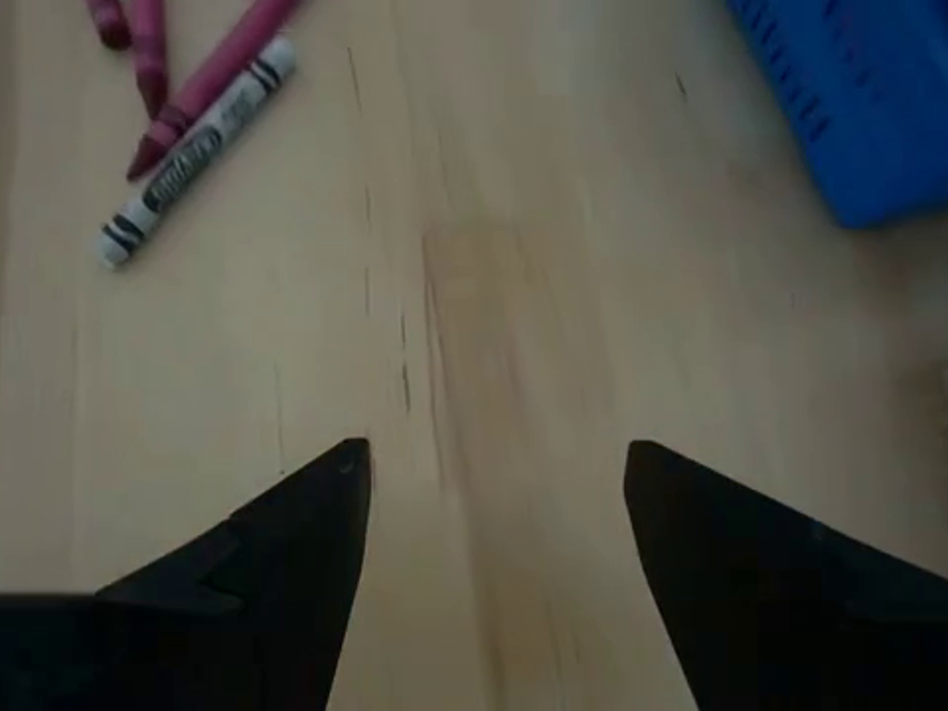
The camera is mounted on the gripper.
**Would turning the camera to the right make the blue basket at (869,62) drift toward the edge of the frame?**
no

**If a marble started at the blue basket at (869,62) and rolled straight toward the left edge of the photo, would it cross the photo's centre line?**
yes

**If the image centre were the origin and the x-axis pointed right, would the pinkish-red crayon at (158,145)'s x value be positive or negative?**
negative

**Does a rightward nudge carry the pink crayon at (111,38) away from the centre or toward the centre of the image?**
toward the centre

